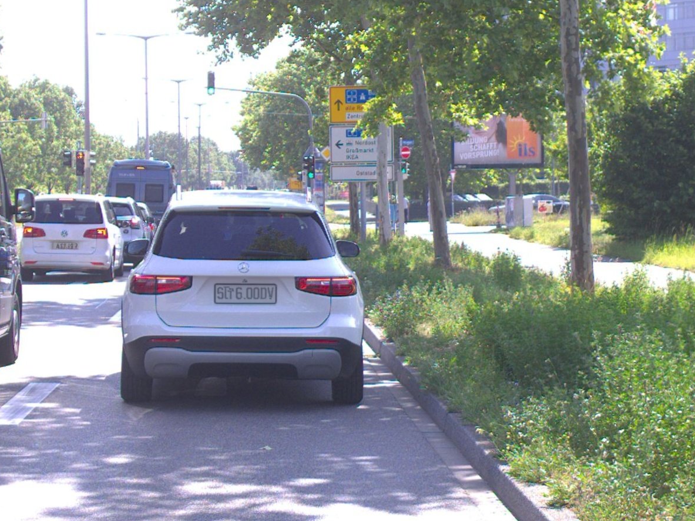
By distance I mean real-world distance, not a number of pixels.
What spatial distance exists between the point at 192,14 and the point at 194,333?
50356 millimetres

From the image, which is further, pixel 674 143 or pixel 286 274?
pixel 674 143

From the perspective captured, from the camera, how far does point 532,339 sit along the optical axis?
587 inches

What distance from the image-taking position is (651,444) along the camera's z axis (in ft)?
28.9

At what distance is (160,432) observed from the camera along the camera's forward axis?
13452 millimetres

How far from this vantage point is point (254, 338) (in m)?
14.3

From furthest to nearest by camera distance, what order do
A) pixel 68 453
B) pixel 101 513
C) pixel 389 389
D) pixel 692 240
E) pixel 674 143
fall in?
pixel 674 143, pixel 692 240, pixel 389 389, pixel 68 453, pixel 101 513

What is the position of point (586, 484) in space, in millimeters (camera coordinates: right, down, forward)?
(1133, 1056, 9587)

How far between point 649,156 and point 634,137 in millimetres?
641

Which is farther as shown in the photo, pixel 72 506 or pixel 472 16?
pixel 472 16

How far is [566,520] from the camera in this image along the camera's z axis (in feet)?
29.9

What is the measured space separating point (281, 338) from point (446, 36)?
1992 cm

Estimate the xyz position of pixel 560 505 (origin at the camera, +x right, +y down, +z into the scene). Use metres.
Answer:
(0.97, 1.11, 9.24)

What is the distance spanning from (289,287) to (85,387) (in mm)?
2845

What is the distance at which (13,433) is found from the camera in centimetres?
1328

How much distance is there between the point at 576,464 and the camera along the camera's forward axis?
10253mm

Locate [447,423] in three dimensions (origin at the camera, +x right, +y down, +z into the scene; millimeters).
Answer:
(705, 1140, 14236)

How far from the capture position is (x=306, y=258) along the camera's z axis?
14507 mm

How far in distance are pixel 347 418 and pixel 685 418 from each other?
5380mm

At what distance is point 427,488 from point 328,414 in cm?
380

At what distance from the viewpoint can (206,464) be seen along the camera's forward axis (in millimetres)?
11826

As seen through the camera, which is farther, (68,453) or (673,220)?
(673,220)

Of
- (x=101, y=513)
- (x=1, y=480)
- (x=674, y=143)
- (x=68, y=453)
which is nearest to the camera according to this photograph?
(x=101, y=513)
